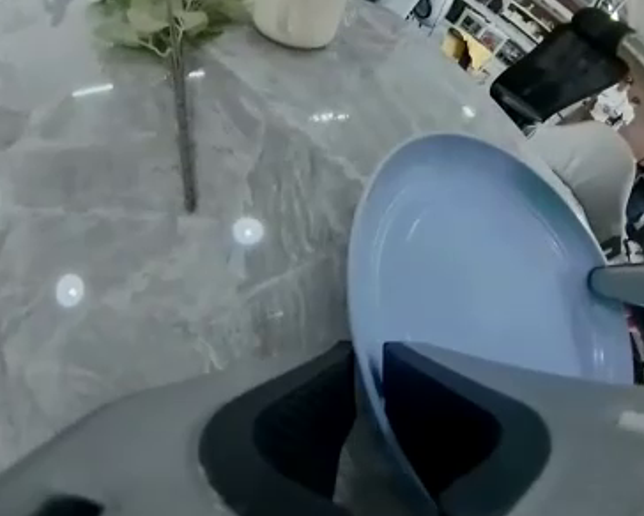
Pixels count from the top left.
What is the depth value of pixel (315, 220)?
14.6 cm
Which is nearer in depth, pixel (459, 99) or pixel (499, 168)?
pixel (499, 168)
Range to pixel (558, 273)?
15.5 cm
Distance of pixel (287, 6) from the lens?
16.6 cm
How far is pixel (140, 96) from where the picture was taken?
14.2 cm
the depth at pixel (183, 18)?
14.4 cm
